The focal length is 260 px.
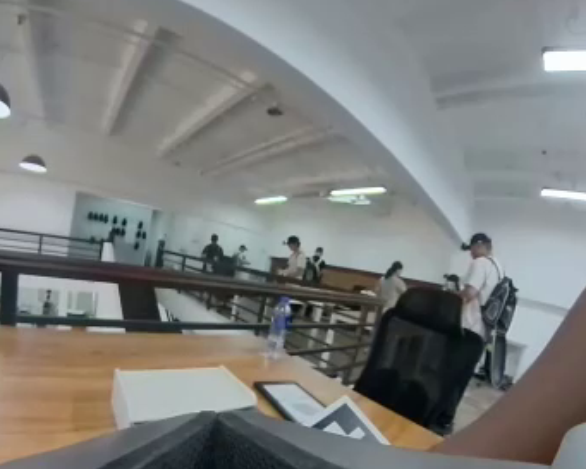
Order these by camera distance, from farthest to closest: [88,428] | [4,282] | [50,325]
[50,325] → [4,282] → [88,428]

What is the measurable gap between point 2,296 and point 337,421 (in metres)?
1.02

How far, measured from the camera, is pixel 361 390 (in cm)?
121.5

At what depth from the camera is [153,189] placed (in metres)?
5.64

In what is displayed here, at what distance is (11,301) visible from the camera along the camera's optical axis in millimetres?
505

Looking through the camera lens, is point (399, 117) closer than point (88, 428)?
No

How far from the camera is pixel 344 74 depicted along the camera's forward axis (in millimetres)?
1792

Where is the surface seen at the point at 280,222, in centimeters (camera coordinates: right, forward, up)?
(-29.8, 681.1, 31.1)

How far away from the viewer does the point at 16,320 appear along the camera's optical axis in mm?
507

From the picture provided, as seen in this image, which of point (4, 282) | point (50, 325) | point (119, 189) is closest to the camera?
point (4, 282)

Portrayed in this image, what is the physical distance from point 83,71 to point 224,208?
14.406 ft

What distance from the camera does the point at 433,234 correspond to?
538.4 centimetres

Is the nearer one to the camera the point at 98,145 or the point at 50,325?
the point at 50,325

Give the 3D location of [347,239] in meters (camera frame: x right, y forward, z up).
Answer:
(1.256, 6.199, -0.105)

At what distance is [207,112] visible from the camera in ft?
14.03

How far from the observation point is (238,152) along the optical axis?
572.2cm

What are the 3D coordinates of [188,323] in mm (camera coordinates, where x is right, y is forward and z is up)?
(-449, 1026, -391)

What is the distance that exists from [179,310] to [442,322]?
474.9cm

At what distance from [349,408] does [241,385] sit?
328mm

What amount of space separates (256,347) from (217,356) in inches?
9.43

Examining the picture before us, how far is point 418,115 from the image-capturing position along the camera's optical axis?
280.2 cm

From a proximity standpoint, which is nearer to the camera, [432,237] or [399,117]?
[399,117]

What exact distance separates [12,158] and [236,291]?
612.0cm
